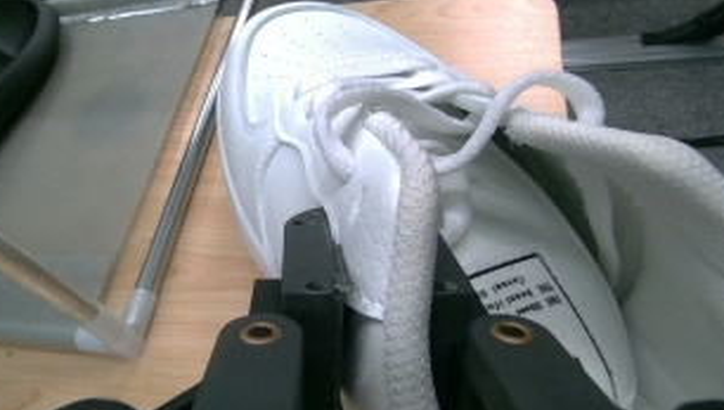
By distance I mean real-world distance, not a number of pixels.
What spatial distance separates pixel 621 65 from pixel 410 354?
1.15m

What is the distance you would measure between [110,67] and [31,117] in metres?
0.06

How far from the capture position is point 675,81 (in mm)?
1021

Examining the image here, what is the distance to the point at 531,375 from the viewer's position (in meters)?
0.06

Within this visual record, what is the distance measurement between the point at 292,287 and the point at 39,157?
27.7 centimetres

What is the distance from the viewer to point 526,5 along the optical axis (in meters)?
0.29

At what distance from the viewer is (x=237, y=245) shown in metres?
0.23

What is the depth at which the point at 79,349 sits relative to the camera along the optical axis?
21.0 cm

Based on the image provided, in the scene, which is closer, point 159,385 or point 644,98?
point 159,385

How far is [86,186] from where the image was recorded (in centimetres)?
26.5

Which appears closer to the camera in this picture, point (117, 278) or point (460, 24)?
point (117, 278)

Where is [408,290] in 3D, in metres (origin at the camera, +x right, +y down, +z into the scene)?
(0.007, 0.013, 0.080)

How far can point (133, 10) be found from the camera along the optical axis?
356 millimetres

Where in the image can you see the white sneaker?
[476,214]

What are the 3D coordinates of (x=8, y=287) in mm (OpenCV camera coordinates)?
(-172, 40, 233)

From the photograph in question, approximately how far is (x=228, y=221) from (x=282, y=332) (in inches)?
7.00

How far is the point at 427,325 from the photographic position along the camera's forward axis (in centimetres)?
8.0

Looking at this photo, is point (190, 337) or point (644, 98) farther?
point (644, 98)
